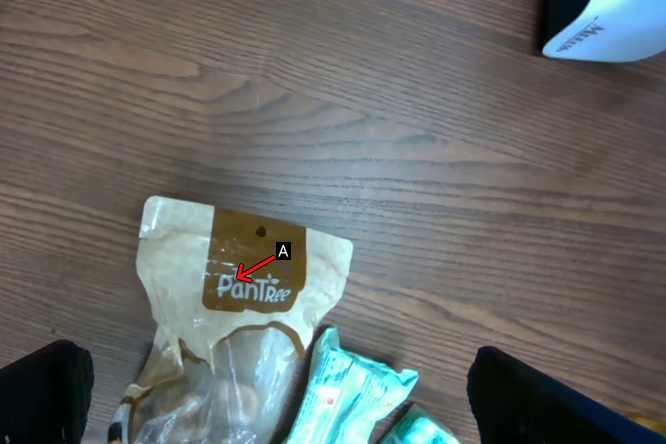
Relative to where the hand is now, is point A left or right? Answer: left
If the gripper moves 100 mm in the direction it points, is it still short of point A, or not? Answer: yes
